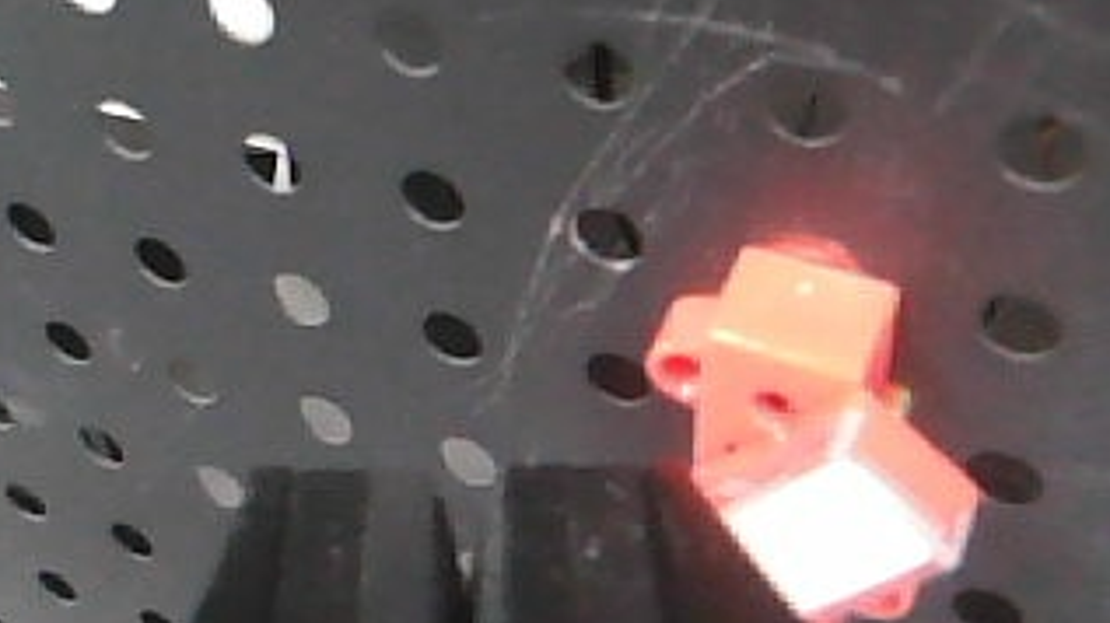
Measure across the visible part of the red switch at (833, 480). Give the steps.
Physical size: about 3.4 cm
Endpoints: (743, 253), (888, 617)
Apparent size = sqrt((888 - 743)^2 + (617 - 253)^2) = 392 px
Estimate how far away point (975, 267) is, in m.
0.137
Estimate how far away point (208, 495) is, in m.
0.201
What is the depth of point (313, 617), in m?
0.092
